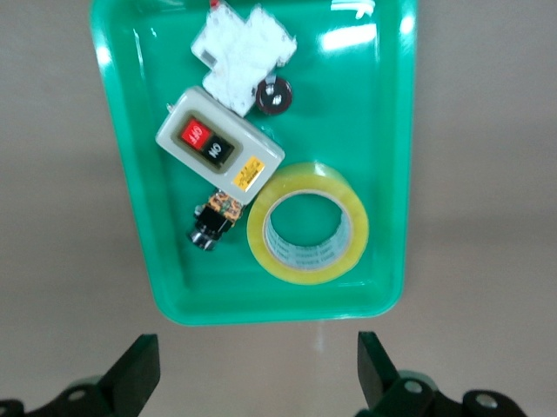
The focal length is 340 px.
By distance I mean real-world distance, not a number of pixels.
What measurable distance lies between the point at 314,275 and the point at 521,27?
0.942ft

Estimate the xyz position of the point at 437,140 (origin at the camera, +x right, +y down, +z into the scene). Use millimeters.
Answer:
(152, -70, 327)

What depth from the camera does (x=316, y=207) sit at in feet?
1.158

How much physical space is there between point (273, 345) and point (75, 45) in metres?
0.379

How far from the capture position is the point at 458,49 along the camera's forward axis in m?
0.299

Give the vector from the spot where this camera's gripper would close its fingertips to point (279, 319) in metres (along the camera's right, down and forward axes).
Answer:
(0.009, 0.056, 0.206)

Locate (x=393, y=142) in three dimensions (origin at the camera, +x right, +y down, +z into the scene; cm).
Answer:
(10.3, -6.3, 30.7)

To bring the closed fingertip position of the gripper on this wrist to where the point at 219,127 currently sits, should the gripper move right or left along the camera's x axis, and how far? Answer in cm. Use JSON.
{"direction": "left", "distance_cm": 4.0}

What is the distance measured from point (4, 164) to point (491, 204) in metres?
0.502

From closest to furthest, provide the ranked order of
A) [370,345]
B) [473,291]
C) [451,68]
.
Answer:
1. [370,345]
2. [451,68]
3. [473,291]

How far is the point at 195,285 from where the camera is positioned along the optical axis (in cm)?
38.6

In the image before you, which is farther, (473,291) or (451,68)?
(473,291)

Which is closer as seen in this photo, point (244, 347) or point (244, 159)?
point (244, 159)

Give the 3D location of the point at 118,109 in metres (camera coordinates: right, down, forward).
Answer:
(-0.141, -0.089, 0.291)

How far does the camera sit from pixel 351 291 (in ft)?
1.234

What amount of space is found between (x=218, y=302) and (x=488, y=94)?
1.136 ft

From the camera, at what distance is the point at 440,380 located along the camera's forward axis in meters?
0.434

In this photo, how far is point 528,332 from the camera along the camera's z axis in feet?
1.330

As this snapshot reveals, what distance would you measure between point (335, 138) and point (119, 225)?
0.245 metres

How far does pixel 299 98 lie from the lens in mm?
314

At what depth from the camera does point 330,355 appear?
42.1cm

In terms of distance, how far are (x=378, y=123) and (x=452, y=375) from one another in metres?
0.341

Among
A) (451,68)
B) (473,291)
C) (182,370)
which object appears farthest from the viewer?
(182,370)

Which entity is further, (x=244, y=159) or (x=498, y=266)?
(x=498, y=266)

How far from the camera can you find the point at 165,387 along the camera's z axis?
0.443 m

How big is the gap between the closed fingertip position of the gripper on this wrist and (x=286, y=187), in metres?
0.157

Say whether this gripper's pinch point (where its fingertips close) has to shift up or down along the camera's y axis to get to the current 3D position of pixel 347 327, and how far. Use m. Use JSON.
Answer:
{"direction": "down", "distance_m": 0.078}
